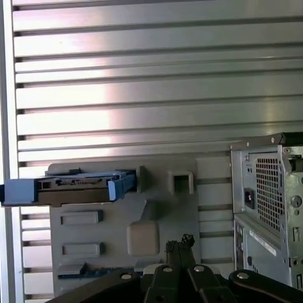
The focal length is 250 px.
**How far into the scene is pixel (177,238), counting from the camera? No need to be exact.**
36 cm

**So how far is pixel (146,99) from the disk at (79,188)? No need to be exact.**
20 cm

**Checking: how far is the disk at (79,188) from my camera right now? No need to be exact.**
22 cm

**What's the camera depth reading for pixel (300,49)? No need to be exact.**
37 cm

